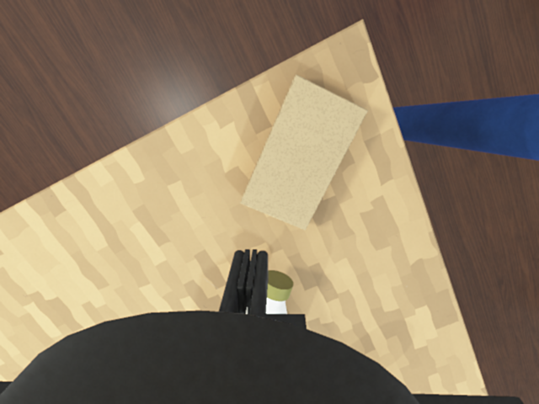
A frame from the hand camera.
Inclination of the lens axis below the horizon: 73°
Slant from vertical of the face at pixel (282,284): 1°
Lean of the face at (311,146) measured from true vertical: 90°
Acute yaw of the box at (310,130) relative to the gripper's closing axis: 66°
